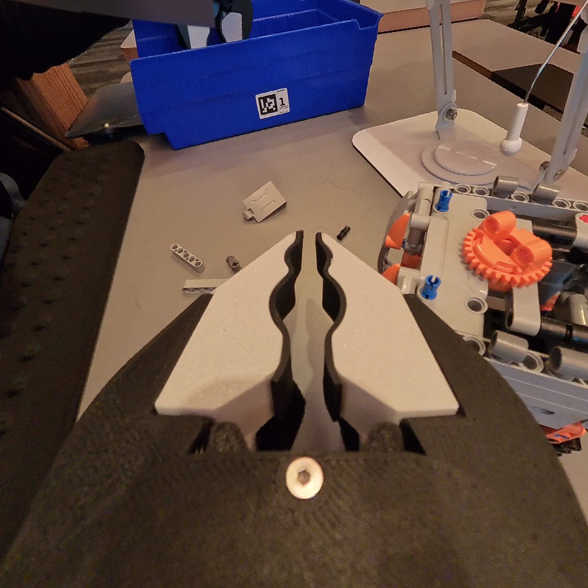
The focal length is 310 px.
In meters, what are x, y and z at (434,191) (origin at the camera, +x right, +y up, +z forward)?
(0.069, 0.051, 0.143)

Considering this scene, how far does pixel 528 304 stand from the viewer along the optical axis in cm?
9.8

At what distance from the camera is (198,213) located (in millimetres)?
305

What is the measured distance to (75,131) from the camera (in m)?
0.392

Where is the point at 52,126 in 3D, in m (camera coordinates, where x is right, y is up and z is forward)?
(-0.445, 0.315, 0.569)

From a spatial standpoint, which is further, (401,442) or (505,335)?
(505,335)

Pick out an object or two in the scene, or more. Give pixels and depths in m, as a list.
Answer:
- black pin (343, 232): 0.262 m
- holed beam (187, 257): 0.262 m
- grey panel (264, 201): 0.286 m

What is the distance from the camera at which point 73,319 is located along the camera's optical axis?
226 millimetres

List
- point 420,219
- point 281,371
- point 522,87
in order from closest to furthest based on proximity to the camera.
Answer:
point 281,371
point 420,219
point 522,87

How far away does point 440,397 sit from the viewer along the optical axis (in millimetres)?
67

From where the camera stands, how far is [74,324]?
224mm

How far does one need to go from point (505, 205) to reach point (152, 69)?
1.126 feet

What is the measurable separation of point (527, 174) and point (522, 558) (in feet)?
1.110

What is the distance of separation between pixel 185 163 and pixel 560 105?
1.558ft

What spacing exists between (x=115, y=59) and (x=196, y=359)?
4328mm

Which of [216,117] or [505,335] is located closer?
[505,335]

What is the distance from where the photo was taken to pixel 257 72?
328 mm

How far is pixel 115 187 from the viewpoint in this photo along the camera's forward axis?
1.039 ft
